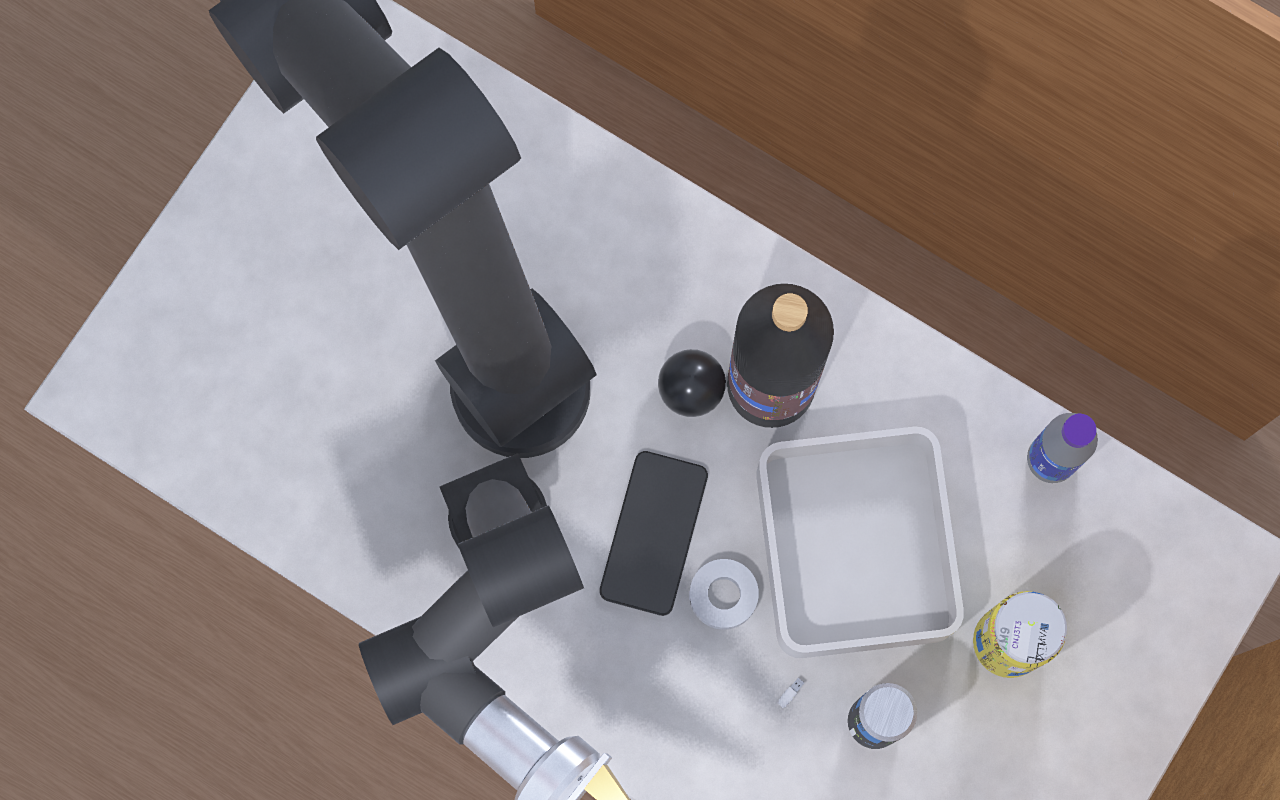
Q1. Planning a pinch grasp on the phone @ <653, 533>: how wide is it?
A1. approx. 0.07 meters

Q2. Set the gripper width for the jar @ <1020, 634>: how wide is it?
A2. approx. 0.07 meters

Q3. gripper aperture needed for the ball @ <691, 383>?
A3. approx. 0.06 meters

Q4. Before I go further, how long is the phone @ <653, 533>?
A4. approx. 0.15 meters

